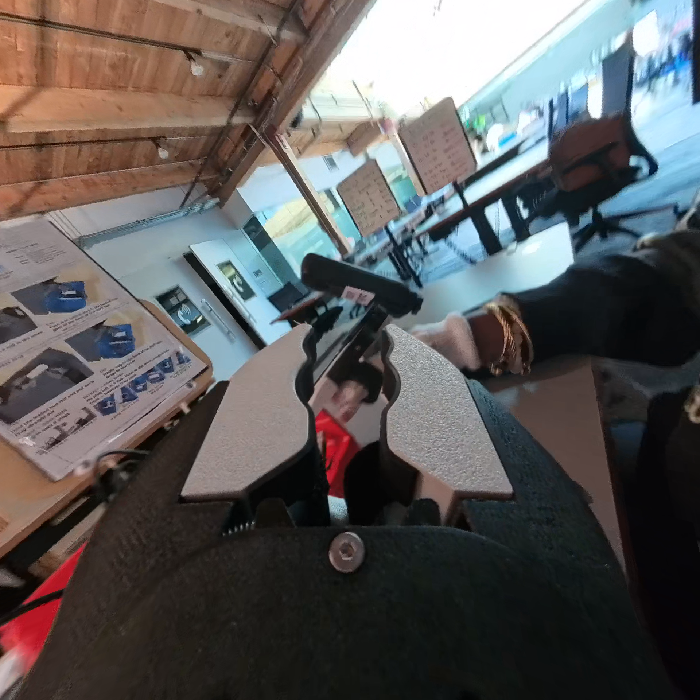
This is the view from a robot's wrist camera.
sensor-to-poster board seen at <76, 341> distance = 0.52 m
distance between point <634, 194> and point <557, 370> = 3.15 m
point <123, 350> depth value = 0.56 m
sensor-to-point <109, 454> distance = 0.46 m
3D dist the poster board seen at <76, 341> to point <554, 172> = 2.30 m
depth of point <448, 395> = 0.09 m
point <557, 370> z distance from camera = 0.28 m
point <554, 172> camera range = 1.71 m
